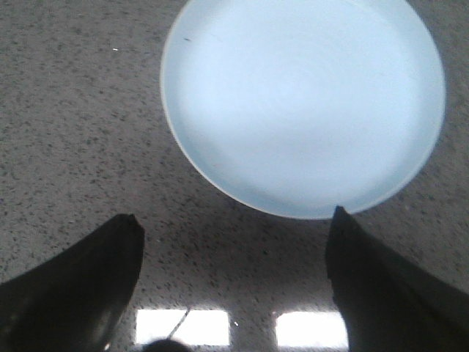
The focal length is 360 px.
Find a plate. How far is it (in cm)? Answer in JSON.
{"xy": [303, 105], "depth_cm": 25.5}
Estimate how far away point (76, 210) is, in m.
0.244
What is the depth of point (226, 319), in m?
0.222
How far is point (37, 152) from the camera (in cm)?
25.6
